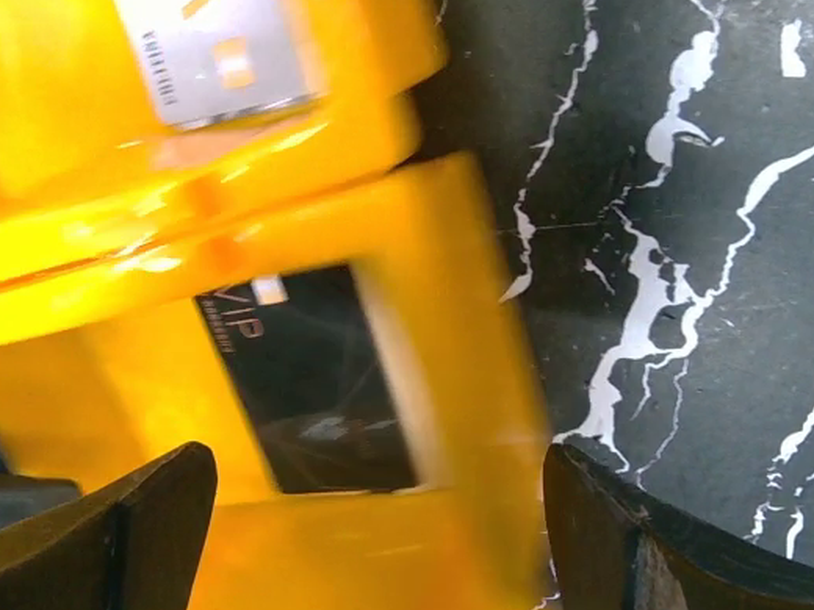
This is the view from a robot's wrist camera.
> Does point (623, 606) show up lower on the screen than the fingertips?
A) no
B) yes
B
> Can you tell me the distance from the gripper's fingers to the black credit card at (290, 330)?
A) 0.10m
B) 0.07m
B
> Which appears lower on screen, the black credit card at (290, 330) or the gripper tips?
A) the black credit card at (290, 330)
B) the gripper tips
B
